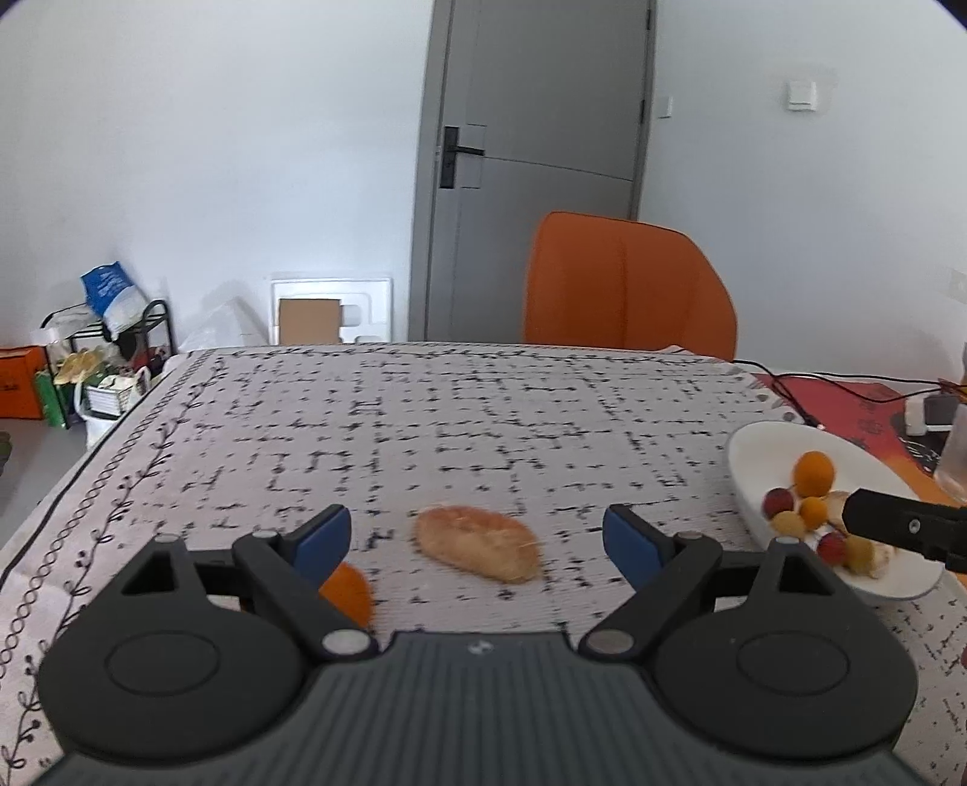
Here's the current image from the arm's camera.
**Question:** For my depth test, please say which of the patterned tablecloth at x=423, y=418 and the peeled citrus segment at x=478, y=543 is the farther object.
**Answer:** the patterned tablecloth

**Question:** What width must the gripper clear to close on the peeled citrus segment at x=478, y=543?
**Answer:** 35 millimeters

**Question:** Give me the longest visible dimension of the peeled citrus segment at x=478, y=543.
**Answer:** 70 millimeters

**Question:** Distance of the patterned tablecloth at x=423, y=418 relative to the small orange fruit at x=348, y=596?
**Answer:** 195 millimeters

